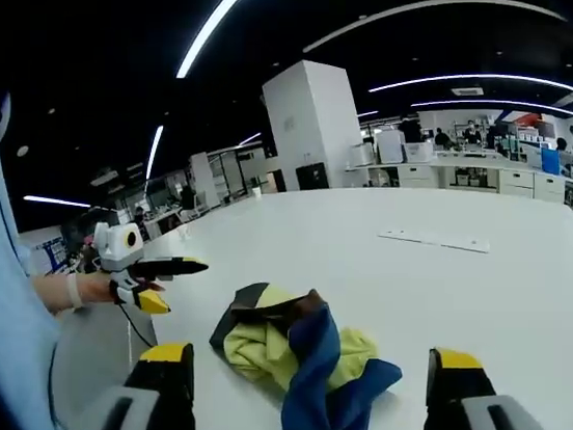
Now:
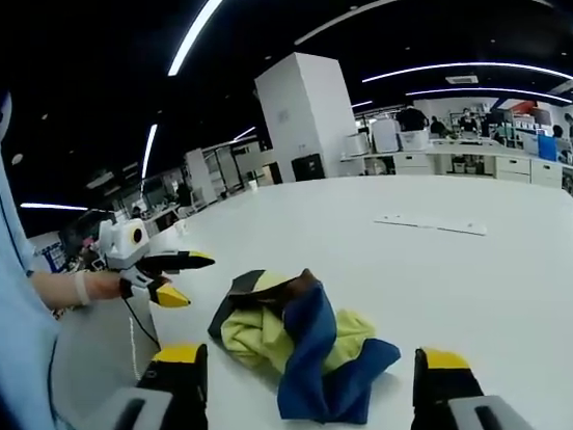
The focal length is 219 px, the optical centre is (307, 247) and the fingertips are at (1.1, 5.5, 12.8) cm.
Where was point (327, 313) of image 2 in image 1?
[332, 334]
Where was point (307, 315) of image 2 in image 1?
[314, 335]
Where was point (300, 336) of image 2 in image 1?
[306, 355]
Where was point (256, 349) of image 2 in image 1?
[260, 364]
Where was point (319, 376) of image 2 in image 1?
[323, 394]
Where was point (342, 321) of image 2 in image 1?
[345, 340]
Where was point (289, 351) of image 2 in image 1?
[293, 369]
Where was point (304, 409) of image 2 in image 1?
[308, 425]
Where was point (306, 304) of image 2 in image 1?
[313, 325]
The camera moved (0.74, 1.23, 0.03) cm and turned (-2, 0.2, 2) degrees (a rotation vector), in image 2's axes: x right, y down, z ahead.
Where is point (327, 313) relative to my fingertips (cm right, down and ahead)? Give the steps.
In image 1: (332, 334)
Lens distortion: too large to triangulate
Estimated depth ~ 18.9 cm
Right of the camera ~ 1.8 cm
Down from the camera ~ 5.9 cm
Offset = (right, down, depth) - fingertips = (1.8, 5.9, 18.9) - (1.1, 5.5, 12.8) = (0.7, 0.4, 6.1) cm
Between the fingers? no
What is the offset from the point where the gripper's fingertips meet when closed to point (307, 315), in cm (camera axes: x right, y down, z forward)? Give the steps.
In image 1: (314, 335)
Lens distortion: too large to triangulate
Estimated depth ~ 18.7 cm
Right of the camera ~ 0.0 cm
Down from the camera ~ 6.0 cm
Offset = (right, down, depth) - fingertips = (0.0, 6.0, 18.7) - (1.1, 5.5, 12.8) = (-1.1, 0.5, 5.9) cm
Between the fingers? no
